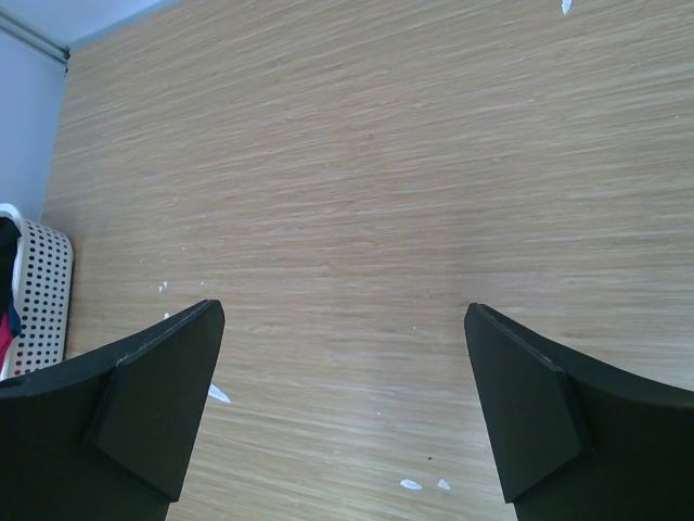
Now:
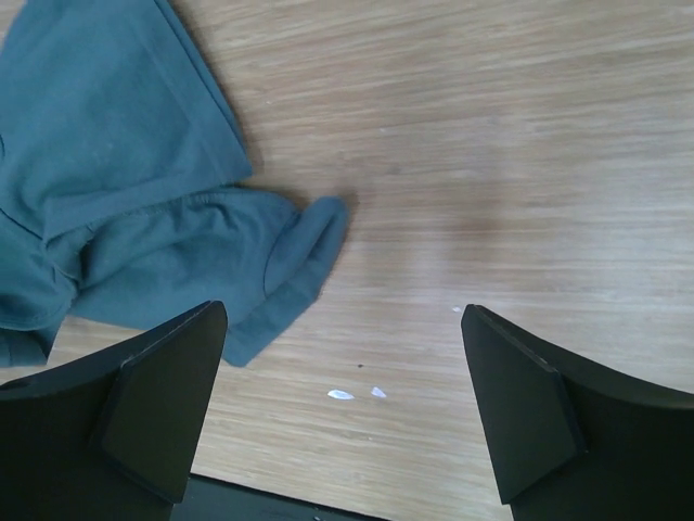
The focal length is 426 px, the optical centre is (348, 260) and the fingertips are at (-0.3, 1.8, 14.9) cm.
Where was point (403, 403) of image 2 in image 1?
[465, 496]
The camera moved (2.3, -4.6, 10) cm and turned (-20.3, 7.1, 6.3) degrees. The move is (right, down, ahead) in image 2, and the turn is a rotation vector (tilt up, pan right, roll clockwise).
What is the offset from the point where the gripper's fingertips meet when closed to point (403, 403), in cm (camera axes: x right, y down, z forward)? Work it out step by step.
In image 1: (465, 496)
Lens distortion: small
Corrected for the turn = (465, 496) rotated by (20.3, -7.1, -6.3) degrees = (414, 313)
Shift in y = 313 - 403 = -90 px
Pixels from centre = 313 - 260 = 53 px
Depth = (focal length × move down - pixels from centre × move ahead) / shift = (426 × (-4.6) - 53 × 10) / (-90) = (-1959.6 - 530) / (-90) = -2489.6 / (-90) = 27.7 cm
Right of the camera = (x - centre x) × depth / focal length = (403 - 348) × 27.7 / 426 = 3.6 cm
Down from the camera = (y - centre y) × depth / focal length = (403 - 260) × 27.7 / 426 = 9.3 cm
From the fingertips = (right, down, depth) - fingertips = (3.6, 9.3, 27.7) - (-0.3, 1.8, 14.9) = (3.9, 7.5, 12.8) cm
Between the fingers? no
